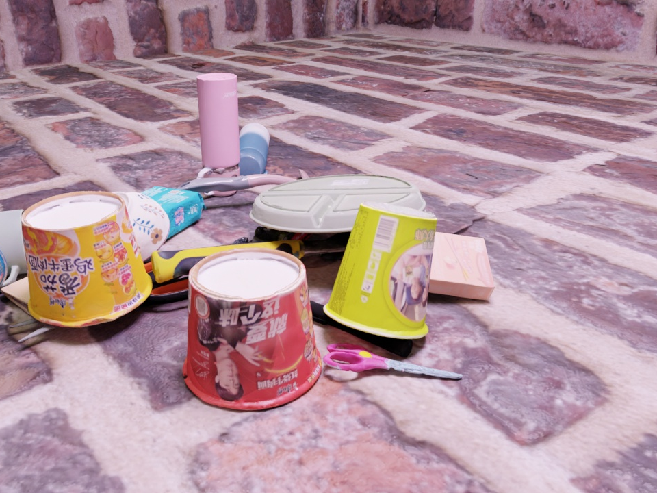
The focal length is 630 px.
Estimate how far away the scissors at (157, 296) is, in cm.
74.2
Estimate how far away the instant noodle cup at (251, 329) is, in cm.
59.9
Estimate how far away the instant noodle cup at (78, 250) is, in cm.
69.6
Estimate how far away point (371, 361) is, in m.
0.602
